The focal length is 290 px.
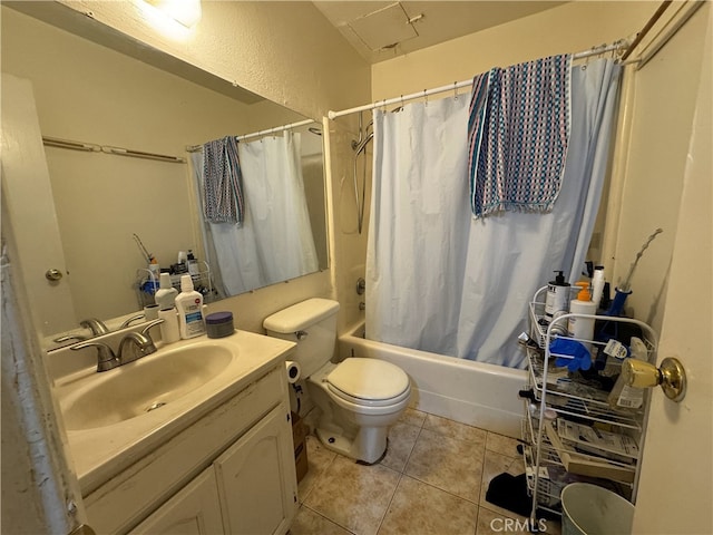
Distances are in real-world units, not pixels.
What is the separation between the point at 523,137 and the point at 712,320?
1230 millimetres

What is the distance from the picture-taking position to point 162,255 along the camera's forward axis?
1019mm

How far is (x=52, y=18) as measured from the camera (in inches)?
29.5

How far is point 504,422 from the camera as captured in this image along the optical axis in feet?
5.07

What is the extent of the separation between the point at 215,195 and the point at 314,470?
1.36m

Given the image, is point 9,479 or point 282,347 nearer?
point 9,479

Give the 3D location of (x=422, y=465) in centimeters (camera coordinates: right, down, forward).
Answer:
(32, 96, 140)

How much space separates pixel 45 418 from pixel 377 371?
1304mm

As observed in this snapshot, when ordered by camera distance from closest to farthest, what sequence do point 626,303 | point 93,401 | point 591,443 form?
point 93,401, point 591,443, point 626,303

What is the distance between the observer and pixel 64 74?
779 mm

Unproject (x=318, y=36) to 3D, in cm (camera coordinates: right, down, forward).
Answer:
(-22, -130, 162)

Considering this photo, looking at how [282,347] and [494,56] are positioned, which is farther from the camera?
[494,56]

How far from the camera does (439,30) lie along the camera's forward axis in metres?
1.81

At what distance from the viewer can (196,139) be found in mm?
1105

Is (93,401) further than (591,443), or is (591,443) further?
(591,443)

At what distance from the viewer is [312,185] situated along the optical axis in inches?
67.4

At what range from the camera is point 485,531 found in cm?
111

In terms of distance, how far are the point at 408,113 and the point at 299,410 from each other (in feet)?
5.71

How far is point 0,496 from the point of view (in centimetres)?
24

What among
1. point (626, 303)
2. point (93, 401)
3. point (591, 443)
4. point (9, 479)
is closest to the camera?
point (9, 479)

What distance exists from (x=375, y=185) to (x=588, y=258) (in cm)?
126

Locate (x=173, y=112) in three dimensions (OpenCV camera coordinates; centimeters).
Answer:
(-66, -56, 104)

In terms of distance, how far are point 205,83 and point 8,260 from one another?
1147 mm
